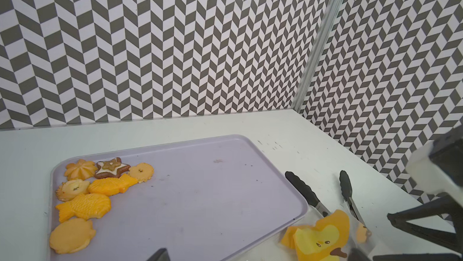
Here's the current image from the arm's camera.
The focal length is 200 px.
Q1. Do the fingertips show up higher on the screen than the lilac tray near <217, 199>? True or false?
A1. False.

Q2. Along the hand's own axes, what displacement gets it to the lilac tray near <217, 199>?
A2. Left: 54 mm, down: 169 mm, forward: 220 mm.

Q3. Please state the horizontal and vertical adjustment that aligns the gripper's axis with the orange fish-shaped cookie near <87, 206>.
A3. Left: 228 mm, down: 118 mm.

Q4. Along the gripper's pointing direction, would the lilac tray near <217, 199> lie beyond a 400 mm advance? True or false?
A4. False.

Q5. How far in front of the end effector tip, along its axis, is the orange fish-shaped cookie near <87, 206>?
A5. Roughly 150 mm.

